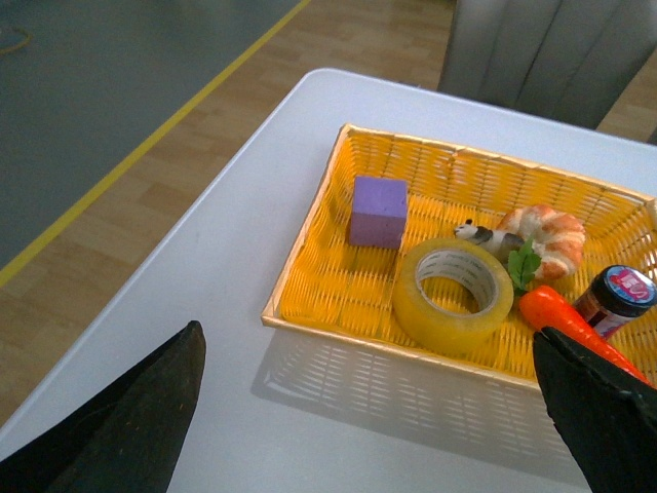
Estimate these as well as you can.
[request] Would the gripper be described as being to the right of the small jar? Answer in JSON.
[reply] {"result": false}
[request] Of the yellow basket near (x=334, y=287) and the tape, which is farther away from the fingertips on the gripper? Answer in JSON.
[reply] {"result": "yellow basket"}
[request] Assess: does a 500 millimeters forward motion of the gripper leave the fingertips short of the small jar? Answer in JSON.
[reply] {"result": false}
